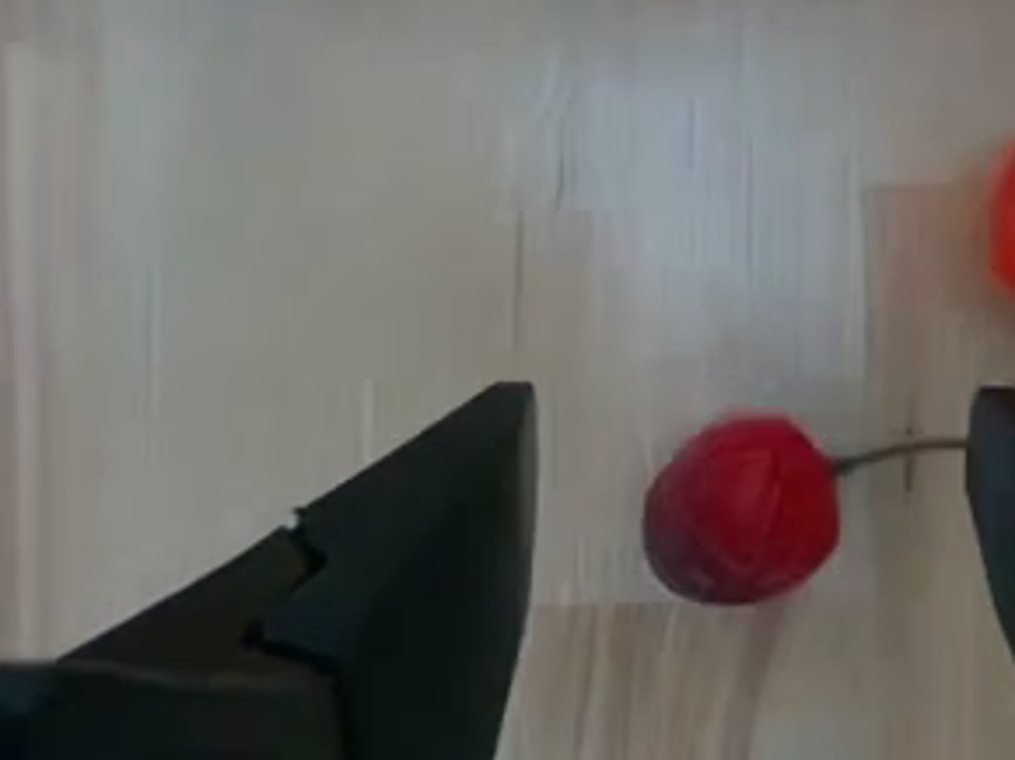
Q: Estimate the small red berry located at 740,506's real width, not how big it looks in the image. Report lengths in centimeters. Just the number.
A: 2.0
